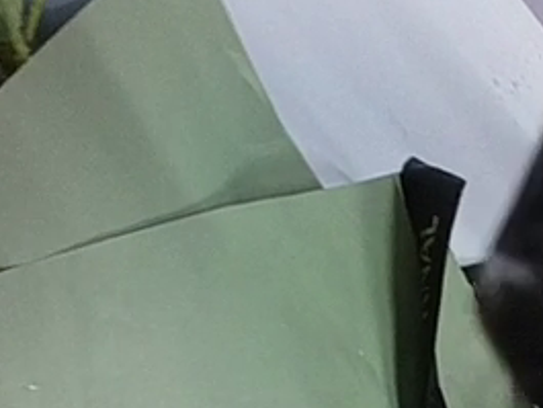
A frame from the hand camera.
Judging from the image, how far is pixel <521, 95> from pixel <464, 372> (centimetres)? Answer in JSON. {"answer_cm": 30.3}
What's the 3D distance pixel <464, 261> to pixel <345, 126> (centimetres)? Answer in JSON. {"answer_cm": 9.1}
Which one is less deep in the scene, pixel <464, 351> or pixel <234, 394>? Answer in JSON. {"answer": "pixel <234, 394>"}
